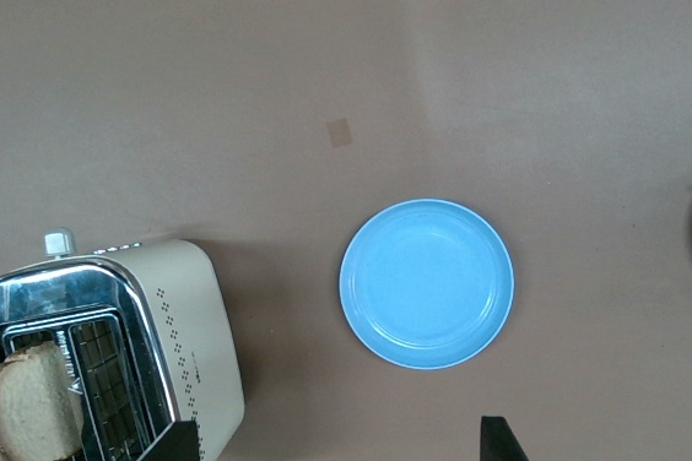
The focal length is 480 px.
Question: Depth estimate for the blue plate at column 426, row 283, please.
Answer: Approx. 55.8 centimetres.

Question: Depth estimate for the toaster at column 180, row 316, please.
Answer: Approx. 45.0 centimetres.

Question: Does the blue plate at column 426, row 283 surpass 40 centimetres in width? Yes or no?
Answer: No.

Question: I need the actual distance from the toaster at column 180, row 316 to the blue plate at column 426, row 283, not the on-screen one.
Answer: Approx. 26.9 centimetres.

